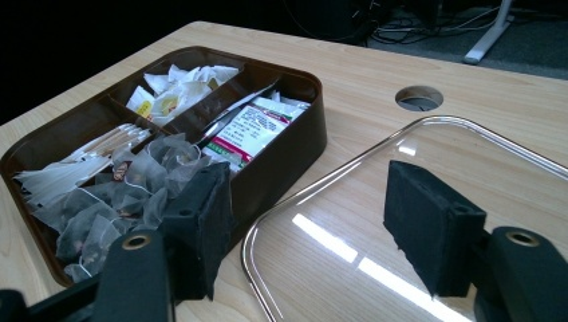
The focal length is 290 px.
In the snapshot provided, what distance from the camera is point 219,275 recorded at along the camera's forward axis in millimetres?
226

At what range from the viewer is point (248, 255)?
0.23 metres

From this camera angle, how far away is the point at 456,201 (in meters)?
0.07

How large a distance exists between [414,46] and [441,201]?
1.88 m

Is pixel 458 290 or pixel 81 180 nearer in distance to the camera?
pixel 458 290

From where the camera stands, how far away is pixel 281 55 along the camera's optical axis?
0.46 meters

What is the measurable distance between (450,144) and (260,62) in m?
0.21

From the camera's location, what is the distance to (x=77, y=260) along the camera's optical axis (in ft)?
0.67

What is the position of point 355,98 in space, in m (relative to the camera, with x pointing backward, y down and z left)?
(-0.348, -0.074, -0.086)

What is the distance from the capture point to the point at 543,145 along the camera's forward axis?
25.1 centimetres

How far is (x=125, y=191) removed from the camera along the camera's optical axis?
8.88 inches

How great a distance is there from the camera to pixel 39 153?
0.32m

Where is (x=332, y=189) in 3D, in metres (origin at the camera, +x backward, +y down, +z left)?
(-0.262, 0.026, -0.044)

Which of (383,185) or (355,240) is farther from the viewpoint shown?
(383,185)

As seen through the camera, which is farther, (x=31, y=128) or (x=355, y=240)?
(x=31, y=128)

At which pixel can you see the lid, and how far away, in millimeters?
(375, 222), 231 millimeters

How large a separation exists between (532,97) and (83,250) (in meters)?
0.42

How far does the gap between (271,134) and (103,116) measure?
0.778 feet
